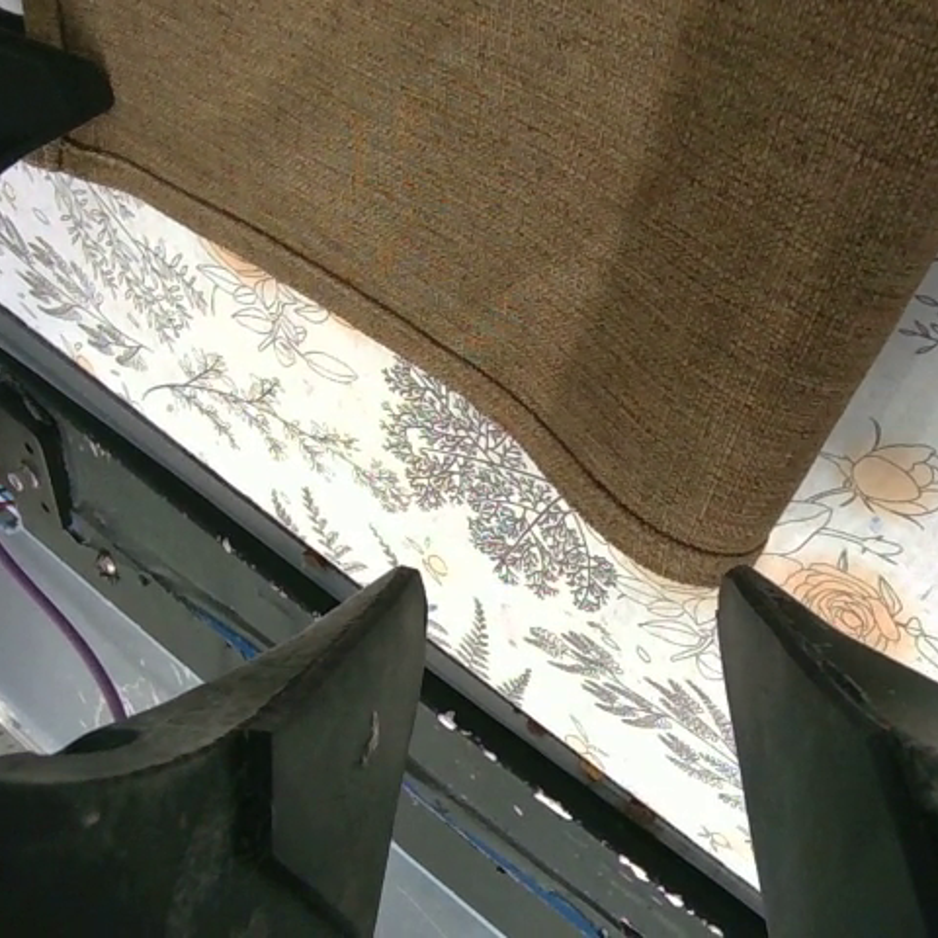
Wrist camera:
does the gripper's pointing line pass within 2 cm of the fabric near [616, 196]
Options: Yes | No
No
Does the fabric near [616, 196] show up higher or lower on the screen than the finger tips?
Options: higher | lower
higher
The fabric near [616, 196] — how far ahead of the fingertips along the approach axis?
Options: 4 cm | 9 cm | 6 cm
6 cm
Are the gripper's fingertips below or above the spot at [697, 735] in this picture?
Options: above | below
above
